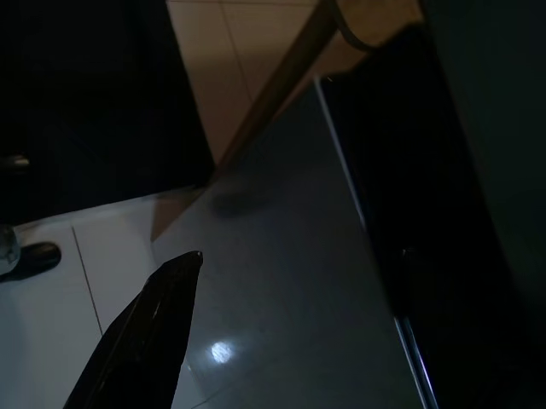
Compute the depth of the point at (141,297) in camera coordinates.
8.0 centimeters

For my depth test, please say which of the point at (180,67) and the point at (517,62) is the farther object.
The point at (180,67)

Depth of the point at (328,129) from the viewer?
12.8 centimeters

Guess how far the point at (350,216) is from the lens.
12.5 centimeters

